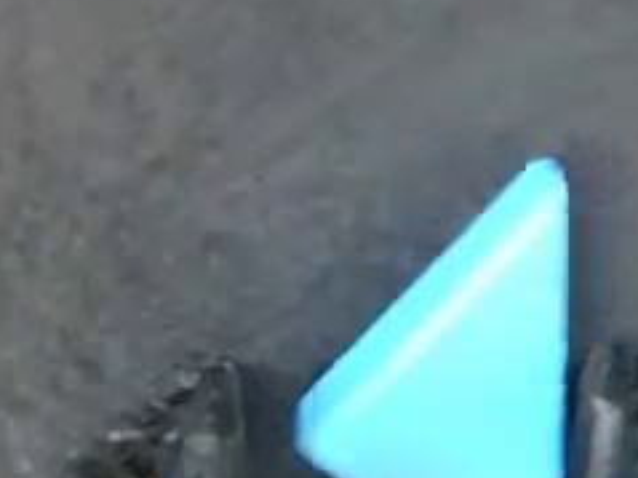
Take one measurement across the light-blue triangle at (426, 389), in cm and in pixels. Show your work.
Real size ≈ 2.5 cm
Endpoints: (308, 389), (567, 389)
Size in the image = 567 − 308 = 259 px
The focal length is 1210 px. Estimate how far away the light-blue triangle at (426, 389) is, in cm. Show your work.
Distance = focal length × real size ÷ size in the image = 1210 × 2.5 ÷ 259 = 11.7 cm
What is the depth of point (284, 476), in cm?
12.3
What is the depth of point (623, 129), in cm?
11.0
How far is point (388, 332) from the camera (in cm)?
11.5
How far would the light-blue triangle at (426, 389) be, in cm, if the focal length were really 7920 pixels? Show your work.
Distance = focal length × real size ÷ size in the image = 7920 × 2.5 ÷ 259 = 76.4 cm
